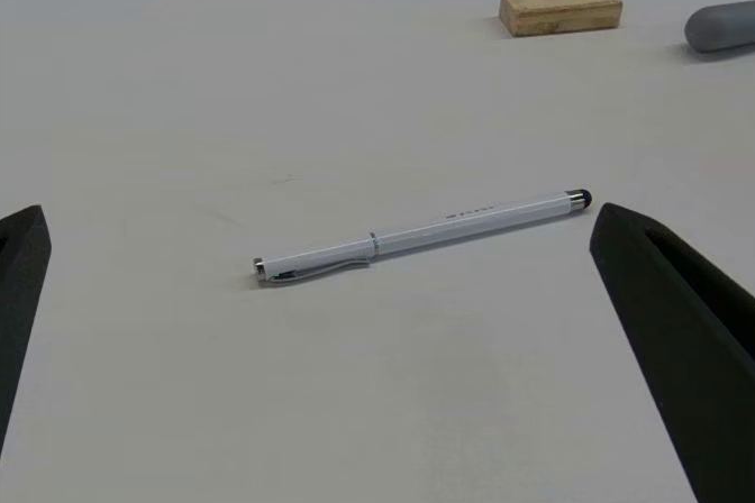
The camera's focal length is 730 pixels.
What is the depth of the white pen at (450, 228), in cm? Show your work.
True size ≈ 14.0 cm
Edge pixels: (257, 274), (591, 196)
Apparent size = sqrt((591 - 257)^2 + (274 - 196)^2) = 343 px
Distance from the camera = focal length * true size / apparent size = 730 * 14.0 / 343 = 29.8 cm
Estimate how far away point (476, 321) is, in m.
0.255
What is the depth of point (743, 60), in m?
0.372
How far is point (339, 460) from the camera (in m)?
0.219
